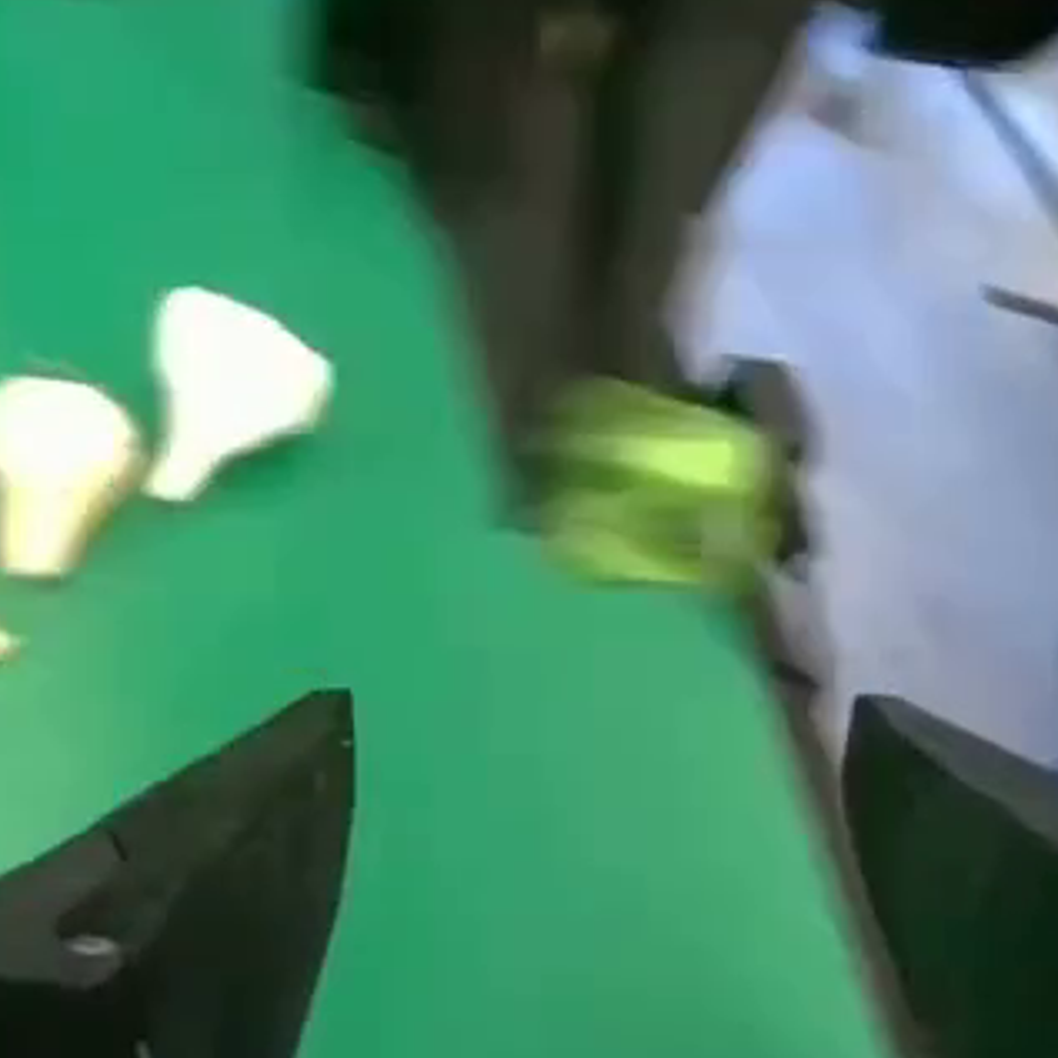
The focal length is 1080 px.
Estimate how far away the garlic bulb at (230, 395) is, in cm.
38.1
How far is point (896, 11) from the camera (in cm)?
17.2
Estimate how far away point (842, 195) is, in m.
2.148
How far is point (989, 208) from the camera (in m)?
2.278
